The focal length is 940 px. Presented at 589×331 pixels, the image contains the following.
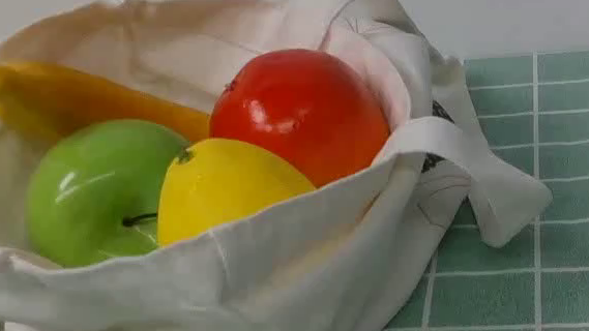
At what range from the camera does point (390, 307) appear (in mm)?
351

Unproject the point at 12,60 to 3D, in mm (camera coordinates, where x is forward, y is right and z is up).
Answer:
(408, -114, 42)

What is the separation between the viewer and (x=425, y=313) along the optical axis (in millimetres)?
362

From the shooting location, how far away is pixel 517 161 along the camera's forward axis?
454mm

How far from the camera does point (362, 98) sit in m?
0.352

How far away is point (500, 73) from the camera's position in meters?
0.539

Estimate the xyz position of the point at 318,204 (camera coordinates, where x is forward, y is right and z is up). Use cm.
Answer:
(29.6, 0.7, -1.2)

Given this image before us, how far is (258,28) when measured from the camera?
447mm

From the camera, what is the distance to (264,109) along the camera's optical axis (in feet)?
1.133

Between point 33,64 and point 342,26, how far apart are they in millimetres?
127

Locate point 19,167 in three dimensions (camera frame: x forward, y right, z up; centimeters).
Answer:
(39.6, -11.0, -0.1)

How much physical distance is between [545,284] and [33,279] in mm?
192

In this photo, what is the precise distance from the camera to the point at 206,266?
0.925ft

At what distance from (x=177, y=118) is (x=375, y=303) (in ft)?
0.450

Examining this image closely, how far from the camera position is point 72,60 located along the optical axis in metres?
0.425

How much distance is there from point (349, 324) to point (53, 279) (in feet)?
0.326
